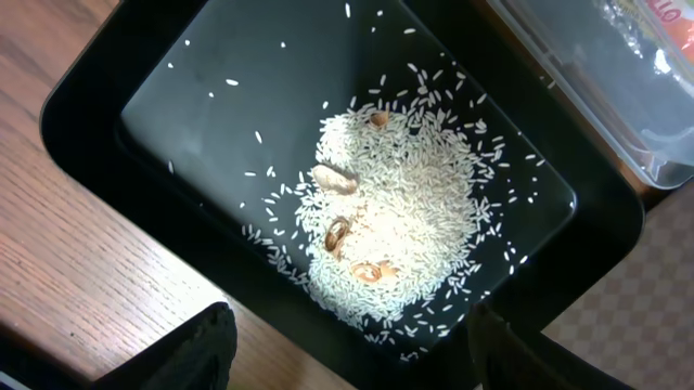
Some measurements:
[request] Tell me whether the jaws would still fall short of the black tray at (92, 146) once pushed 7cm along their axis.
[reply] yep
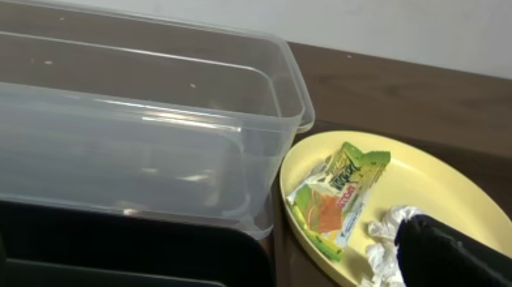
[request] Tell me whether the jaws would still fall short of the black tray at (103, 268) once pushed 7cm along their axis.
[reply] yep
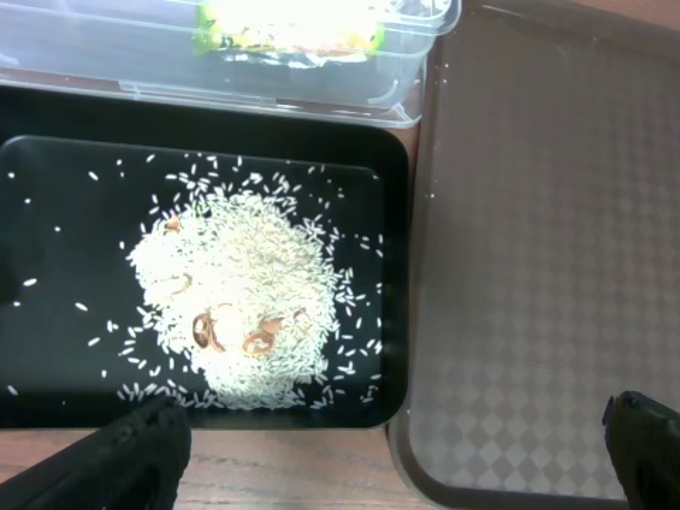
[request] Tell me whether the jaws would still fall short of the black tray at (43, 136) once pushed 10cm along their axis.
[reply] yep
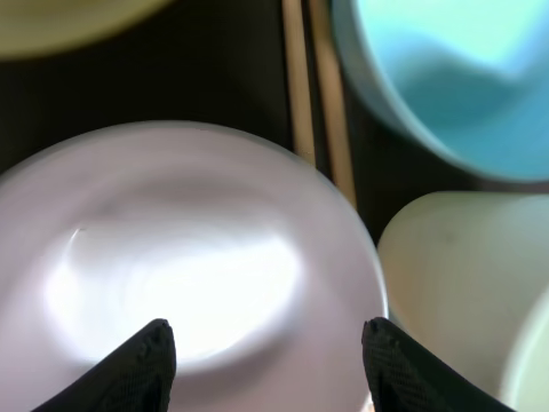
[request] Tell me whether the jaws would still fall short of the blue bowl at (528, 129) once pushed 2.9cm along their axis.
[reply] yep
